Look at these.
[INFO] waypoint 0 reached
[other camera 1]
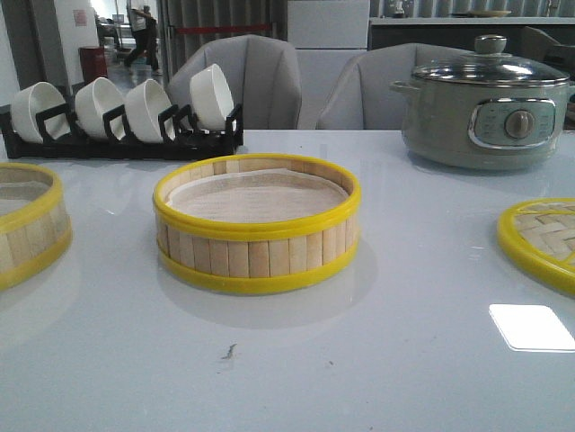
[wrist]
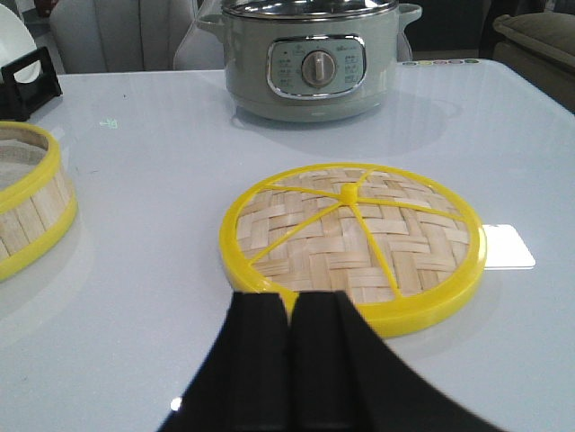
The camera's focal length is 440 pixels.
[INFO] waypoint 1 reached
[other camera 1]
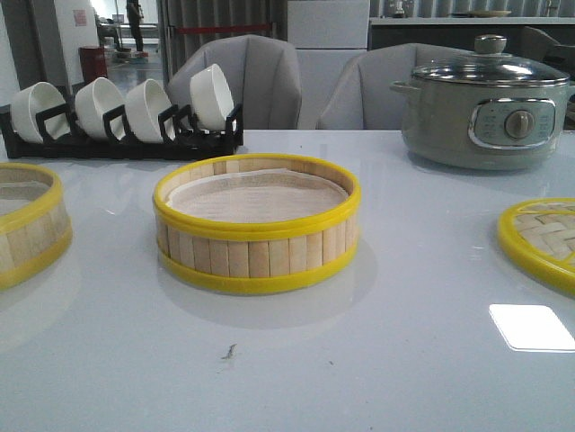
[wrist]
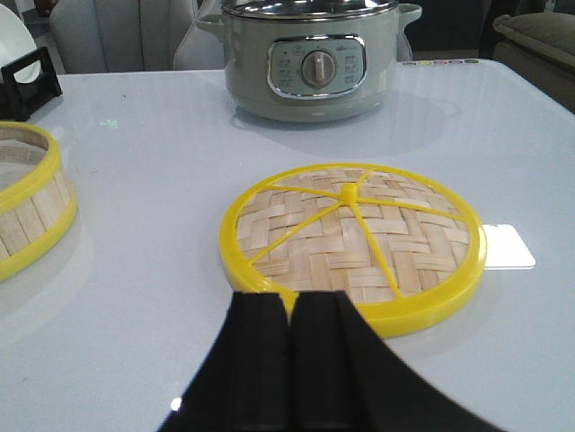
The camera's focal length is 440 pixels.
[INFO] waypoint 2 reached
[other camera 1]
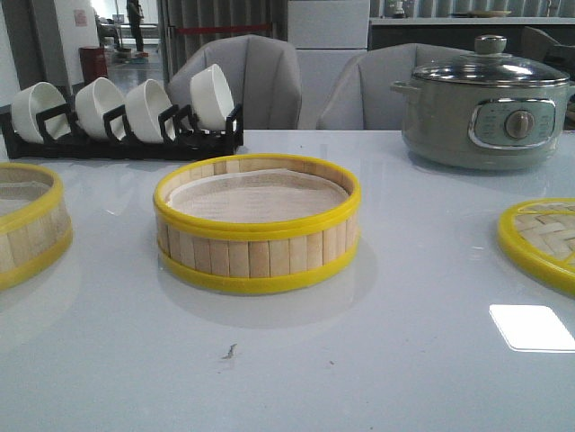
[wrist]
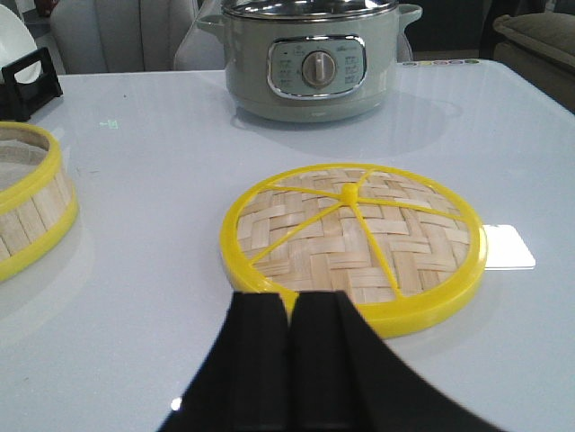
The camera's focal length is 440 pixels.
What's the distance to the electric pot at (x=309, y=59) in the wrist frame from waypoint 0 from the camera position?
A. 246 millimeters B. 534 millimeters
B
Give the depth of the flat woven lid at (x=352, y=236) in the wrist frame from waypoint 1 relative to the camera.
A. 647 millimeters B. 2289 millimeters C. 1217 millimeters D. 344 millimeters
D
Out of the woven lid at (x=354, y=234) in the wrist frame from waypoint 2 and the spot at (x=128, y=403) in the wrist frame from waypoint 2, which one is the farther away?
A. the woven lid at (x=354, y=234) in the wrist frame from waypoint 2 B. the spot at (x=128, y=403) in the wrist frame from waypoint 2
A
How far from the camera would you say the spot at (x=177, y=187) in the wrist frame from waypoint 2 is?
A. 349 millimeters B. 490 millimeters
B
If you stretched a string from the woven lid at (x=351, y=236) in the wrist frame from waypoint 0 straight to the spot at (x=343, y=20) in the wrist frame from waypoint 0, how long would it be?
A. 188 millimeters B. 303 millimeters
B
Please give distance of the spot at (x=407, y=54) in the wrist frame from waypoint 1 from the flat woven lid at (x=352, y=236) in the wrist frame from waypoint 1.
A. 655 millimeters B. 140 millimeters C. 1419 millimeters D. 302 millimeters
A
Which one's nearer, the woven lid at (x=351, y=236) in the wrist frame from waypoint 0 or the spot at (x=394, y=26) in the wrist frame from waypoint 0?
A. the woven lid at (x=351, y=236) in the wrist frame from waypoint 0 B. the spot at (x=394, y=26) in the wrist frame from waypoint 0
A
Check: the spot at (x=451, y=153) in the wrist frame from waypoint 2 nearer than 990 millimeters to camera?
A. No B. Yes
B
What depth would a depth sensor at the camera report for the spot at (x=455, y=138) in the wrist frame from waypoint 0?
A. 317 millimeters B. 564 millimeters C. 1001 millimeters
B
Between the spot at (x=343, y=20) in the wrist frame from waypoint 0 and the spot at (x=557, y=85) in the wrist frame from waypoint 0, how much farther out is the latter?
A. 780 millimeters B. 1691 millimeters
A
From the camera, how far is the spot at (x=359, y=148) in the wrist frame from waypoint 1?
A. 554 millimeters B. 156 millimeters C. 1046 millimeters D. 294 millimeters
A
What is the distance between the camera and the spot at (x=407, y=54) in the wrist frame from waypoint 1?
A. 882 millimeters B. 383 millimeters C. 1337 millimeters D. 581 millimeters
A
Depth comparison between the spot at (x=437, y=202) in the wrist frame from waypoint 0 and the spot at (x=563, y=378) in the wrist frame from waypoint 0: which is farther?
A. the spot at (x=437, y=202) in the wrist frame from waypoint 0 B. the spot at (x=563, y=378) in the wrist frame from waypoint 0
A
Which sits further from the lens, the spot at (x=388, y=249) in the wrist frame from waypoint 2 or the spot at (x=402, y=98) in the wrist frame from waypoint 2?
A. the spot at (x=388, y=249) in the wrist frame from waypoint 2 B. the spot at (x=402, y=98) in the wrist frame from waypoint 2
B
